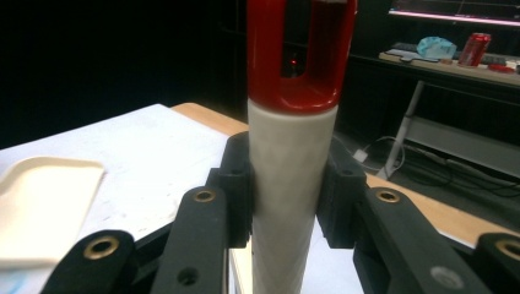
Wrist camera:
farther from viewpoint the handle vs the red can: The red can
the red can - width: 0.07 m
